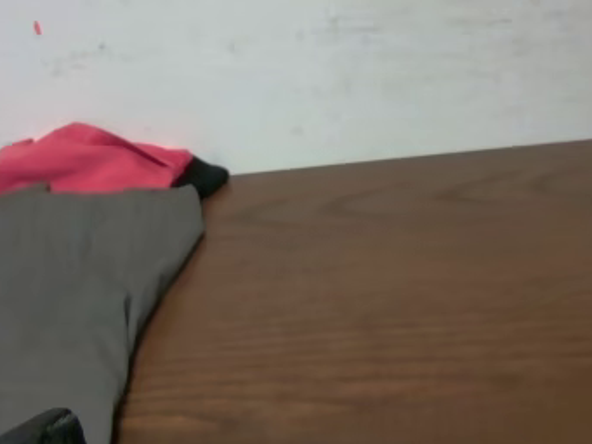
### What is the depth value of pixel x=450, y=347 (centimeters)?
About 35.4 centimeters from the camera.

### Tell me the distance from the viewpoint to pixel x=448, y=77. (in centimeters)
58.0 centimeters, roughly.

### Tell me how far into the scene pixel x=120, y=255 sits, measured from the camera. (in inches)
Close to 17.7 inches.

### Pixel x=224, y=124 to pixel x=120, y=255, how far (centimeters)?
About 20.0 centimeters, straight-line.

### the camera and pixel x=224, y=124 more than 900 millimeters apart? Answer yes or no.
No

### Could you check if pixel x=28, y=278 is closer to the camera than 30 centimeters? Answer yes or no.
No

